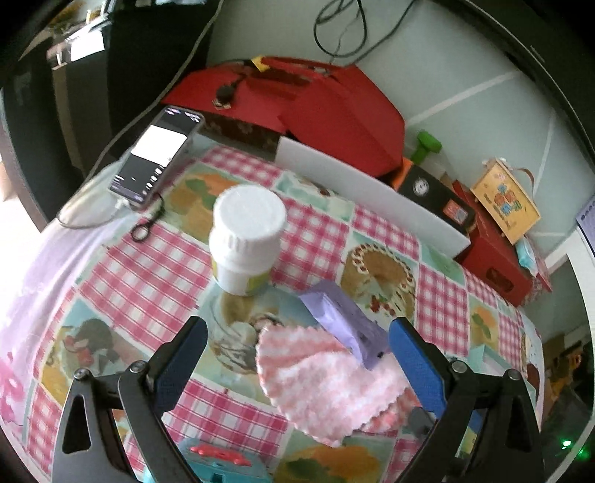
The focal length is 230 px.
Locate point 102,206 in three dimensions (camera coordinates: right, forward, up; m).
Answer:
(-0.254, 0.215, 0.064)

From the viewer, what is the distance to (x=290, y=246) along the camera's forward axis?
0.876ft

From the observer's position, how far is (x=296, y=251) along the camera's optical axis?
0.872 feet

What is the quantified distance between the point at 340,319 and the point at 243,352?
0.09m

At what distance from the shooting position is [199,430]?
138mm

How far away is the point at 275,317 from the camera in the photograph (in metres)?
0.22

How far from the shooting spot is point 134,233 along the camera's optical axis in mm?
214

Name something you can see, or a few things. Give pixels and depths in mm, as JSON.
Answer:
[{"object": "phone", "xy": [156, 156], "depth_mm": 244}, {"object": "pink-and-white zigzag cloth", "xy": [327, 386], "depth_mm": 178}, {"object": "green label", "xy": [258, 282], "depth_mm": 195}, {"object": "small purple packet", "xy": [346, 323], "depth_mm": 187}]

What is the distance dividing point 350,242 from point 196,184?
22.1 centimetres

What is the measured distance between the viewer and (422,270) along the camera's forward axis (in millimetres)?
307

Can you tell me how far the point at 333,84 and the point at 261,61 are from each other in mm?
160

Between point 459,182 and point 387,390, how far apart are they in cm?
61.8

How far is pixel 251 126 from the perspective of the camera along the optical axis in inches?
18.22

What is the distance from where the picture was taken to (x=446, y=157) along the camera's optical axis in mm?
512

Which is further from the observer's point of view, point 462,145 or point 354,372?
point 462,145

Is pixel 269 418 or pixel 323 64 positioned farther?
pixel 323 64

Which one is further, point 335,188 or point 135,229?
point 335,188

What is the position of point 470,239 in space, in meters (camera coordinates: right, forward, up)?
(0.391, 0.404, 0.036)
